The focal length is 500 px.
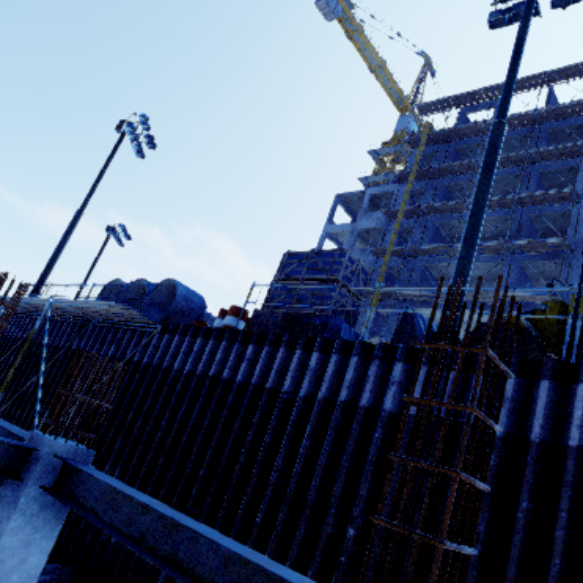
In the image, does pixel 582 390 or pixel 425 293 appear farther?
pixel 425 293

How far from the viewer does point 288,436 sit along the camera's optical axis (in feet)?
31.6

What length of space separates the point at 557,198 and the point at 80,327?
31.7 m

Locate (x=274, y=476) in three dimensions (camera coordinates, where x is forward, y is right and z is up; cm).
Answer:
(940, -29, -348)

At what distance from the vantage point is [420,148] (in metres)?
43.4

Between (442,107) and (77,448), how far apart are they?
157 feet

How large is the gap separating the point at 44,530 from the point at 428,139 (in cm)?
4555

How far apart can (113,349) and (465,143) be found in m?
37.8

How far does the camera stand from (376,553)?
24.4 ft

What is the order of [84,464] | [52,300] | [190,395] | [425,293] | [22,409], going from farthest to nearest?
1. [425,293]
2. [22,409]
3. [52,300]
4. [190,395]
5. [84,464]

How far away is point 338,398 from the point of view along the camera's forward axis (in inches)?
371

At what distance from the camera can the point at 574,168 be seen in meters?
36.4

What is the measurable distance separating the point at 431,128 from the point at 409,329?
35.1 metres

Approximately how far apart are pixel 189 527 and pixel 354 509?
15.1 feet

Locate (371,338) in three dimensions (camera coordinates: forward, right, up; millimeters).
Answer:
(38230, 6304, -3660)

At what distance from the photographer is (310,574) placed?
8003 millimetres

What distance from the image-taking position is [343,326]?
11.9 meters

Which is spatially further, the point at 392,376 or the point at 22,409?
the point at 22,409

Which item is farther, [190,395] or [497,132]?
[190,395]

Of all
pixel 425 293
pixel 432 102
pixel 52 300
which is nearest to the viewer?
pixel 52 300

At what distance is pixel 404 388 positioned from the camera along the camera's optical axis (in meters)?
8.60

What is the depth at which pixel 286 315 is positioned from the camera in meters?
12.7

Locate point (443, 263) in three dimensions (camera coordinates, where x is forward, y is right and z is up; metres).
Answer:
(39.00, 12.21, 2.22)
